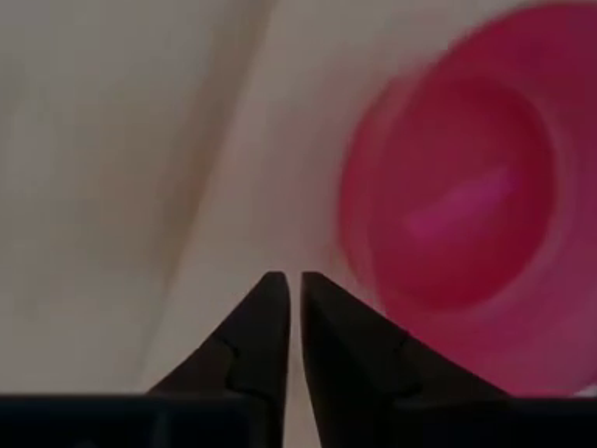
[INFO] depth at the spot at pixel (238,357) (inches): 2.6
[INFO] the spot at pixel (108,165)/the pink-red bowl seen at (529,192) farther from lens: pink-red bowl seen at (529,192)
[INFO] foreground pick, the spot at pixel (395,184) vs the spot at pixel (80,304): spot at pixel (80,304)
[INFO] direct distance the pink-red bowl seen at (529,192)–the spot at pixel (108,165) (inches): 5.3
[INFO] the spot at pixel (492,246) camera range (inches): 6.8
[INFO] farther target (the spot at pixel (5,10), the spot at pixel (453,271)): spot at pixel (453,271)
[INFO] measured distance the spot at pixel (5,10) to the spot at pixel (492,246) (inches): 6.5
